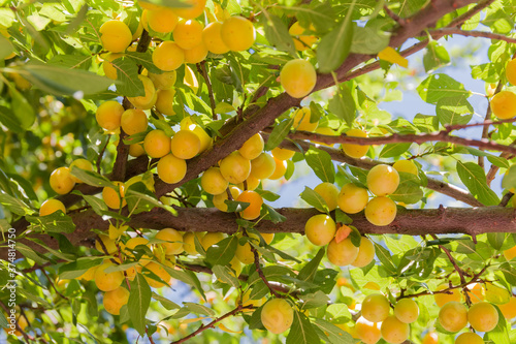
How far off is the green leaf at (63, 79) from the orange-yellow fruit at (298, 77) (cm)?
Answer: 16.1 cm.
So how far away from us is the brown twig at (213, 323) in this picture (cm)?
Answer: 58.5 cm.
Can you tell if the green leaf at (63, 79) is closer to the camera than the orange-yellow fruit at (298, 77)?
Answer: Yes.
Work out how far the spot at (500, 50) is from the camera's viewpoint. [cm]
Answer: 63.6 cm.
